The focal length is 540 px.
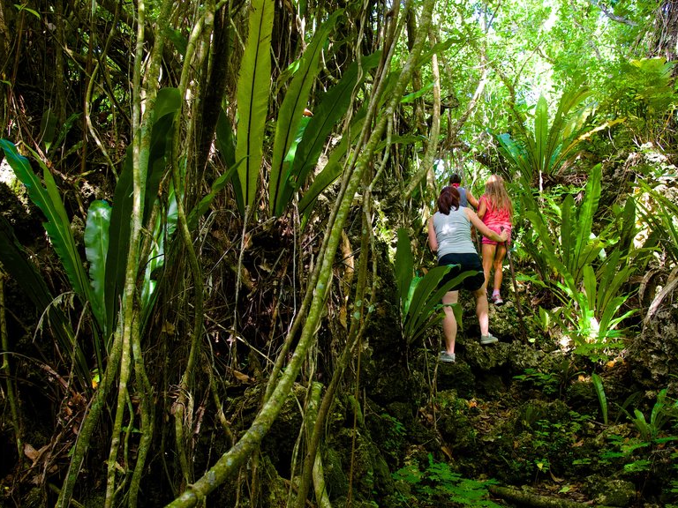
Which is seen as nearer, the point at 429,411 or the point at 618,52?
the point at 429,411

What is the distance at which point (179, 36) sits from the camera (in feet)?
5.04

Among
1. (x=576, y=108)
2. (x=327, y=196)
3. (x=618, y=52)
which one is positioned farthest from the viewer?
(x=618, y=52)

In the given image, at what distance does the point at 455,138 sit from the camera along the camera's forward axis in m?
4.03

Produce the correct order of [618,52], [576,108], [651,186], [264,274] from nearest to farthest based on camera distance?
[264,274]
[651,186]
[576,108]
[618,52]

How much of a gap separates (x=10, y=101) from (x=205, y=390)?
130 cm

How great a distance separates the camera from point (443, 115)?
4.07m

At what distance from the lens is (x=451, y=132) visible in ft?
12.1

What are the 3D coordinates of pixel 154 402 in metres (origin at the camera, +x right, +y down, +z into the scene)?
(-0.45, 0.36, 1.33)

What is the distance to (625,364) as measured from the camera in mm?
3338

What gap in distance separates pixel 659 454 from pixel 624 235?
2.16 metres

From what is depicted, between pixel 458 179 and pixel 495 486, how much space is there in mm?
2289

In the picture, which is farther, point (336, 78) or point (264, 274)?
point (336, 78)

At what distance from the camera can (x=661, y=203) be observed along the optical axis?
12.0 ft

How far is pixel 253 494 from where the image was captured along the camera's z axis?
1.26m

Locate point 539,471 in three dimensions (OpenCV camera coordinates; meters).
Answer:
(0.95, 1.03, 2.53)

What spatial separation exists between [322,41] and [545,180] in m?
4.57

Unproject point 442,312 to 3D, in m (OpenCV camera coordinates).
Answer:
(0.58, 0.33, 3.01)

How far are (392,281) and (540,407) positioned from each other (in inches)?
42.2

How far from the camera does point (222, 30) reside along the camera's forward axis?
4.54ft

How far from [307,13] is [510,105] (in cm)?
387

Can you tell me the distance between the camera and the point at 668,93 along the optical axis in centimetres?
506

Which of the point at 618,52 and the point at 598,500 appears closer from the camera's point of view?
the point at 598,500
